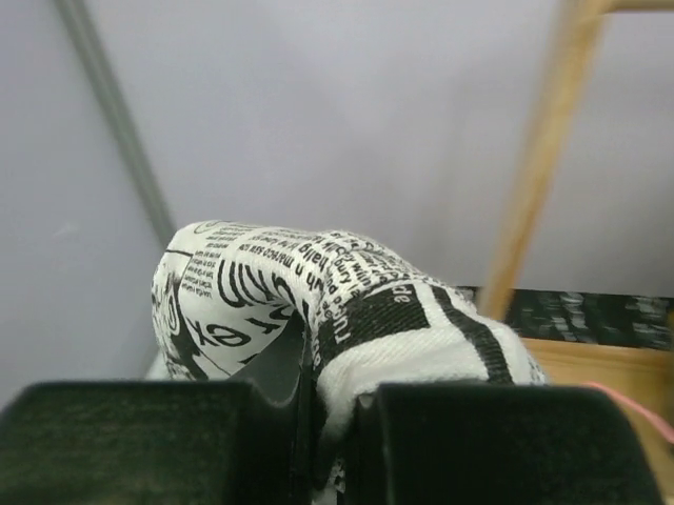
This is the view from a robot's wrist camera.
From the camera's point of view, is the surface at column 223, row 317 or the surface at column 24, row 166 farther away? The surface at column 24, row 166, by depth.
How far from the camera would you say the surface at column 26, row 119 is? Estimated at 50.4 centimeters.
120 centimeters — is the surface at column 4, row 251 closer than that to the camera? yes
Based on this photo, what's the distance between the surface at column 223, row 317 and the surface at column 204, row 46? They're about 54.1 centimeters apart.
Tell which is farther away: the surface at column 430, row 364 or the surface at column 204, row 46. The surface at column 204, row 46, by depth.
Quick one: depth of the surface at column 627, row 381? It's 64.3 centimeters away.
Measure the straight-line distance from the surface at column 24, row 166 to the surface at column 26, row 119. Around 5.8 centimeters.
